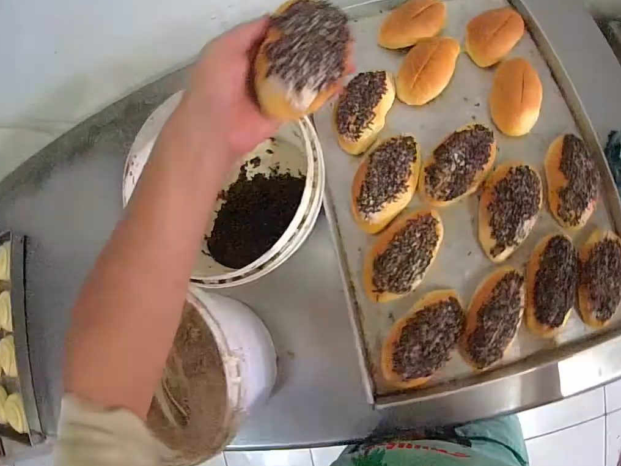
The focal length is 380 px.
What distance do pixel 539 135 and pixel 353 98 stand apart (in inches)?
10.97

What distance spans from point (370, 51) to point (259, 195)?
0.29 m

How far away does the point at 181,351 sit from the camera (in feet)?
1.73

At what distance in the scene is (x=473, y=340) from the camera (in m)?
0.40

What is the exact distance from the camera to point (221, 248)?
53.5cm

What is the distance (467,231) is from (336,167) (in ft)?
0.66

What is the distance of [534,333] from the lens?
39.5 cm

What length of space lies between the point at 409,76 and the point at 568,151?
244 millimetres

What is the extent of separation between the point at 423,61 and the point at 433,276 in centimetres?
30.3

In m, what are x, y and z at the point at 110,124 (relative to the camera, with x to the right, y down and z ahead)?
(-0.420, -0.231, 0.687)

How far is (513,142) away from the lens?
470mm

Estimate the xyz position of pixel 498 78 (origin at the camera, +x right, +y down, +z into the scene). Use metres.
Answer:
(0.264, -0.228, 0.461)

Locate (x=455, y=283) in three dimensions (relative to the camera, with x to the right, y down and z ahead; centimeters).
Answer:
(18.6, 6.4, 45.5)

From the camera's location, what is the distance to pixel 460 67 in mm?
505

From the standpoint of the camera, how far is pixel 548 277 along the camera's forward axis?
15.28 inches

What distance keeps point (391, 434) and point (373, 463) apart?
0.10 meters

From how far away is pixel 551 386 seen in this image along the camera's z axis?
403 mm

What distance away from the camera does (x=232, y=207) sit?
1.779 ft
